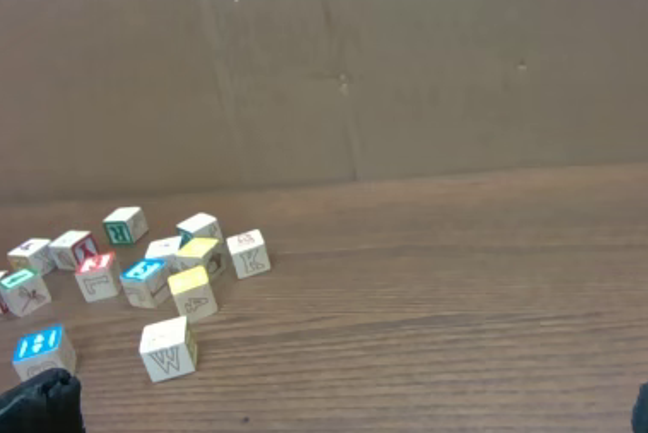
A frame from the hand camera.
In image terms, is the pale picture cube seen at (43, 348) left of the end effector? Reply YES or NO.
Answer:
YES
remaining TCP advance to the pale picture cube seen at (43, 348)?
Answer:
About 24.2 cm.
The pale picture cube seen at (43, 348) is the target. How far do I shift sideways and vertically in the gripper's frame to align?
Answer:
23.8 cm left, 19.2 cm down.
